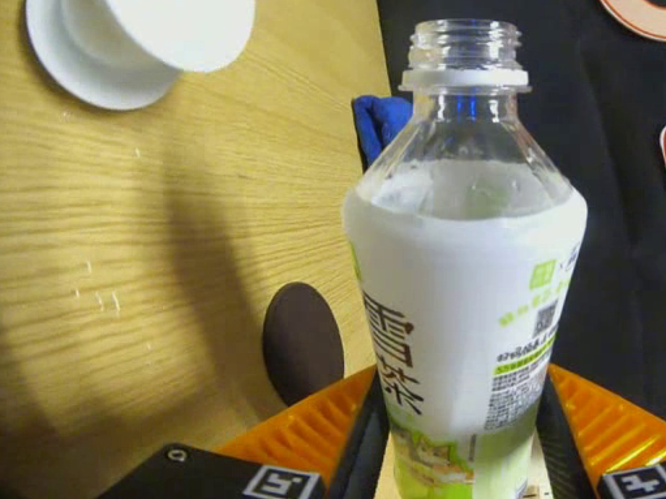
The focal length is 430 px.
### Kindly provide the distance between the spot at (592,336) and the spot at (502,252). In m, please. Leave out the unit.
0.508

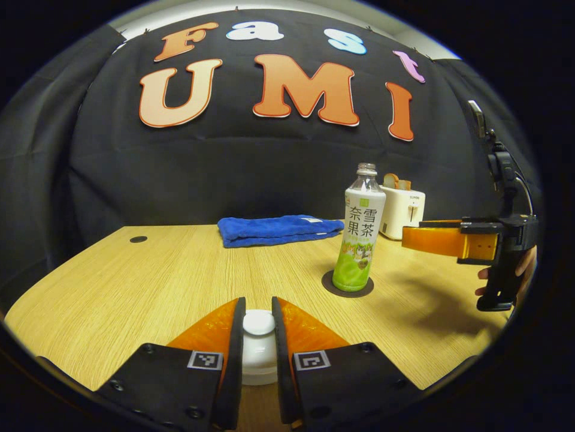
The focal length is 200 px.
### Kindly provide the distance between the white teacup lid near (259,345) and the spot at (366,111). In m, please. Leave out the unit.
0.747

